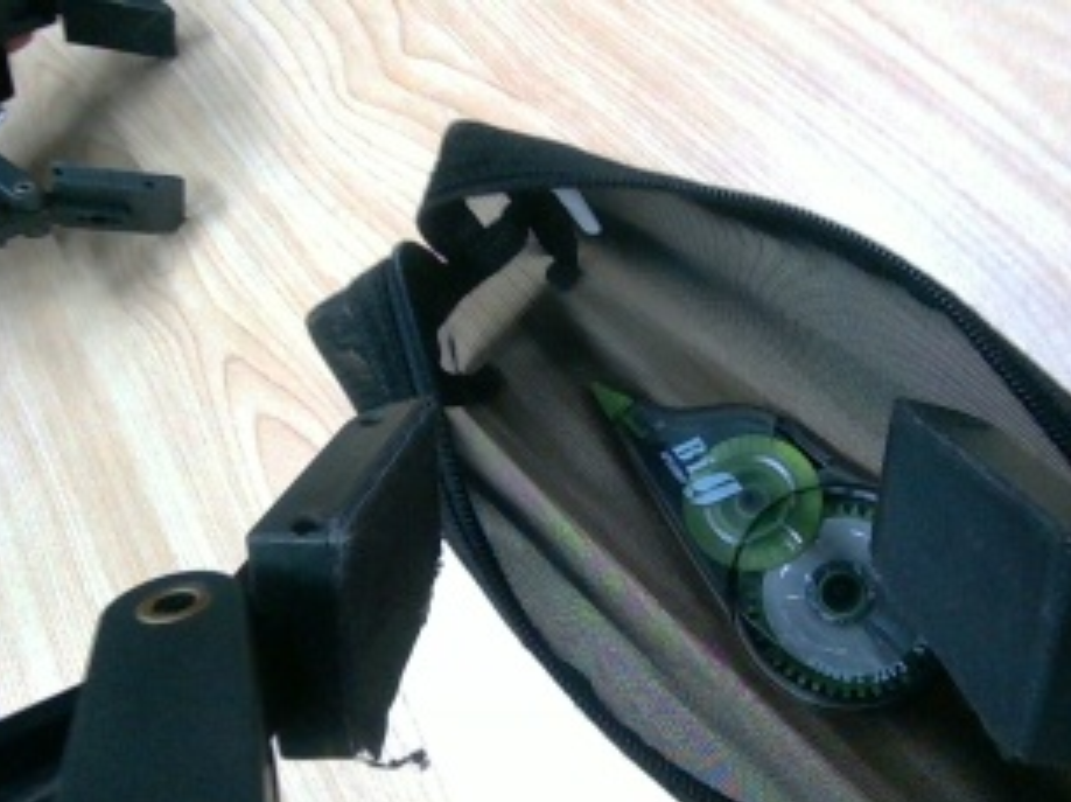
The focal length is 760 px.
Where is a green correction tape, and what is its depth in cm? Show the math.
Location: (768, 506)
Edges: (707, 406), (891, 700)
Span in the image = sqrt((891 - 707)^2 + (700 - 406)^2) = 347 px
Physical span ≈ 7.7 cm
Distance = focal length * physical span / span in the image = 760 * 7.7 / 347 = 16.9 cm
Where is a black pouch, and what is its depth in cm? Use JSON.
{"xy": [670, 288], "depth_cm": 20.2}
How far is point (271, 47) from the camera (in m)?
0.302
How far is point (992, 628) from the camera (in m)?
0.077
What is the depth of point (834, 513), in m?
0.171
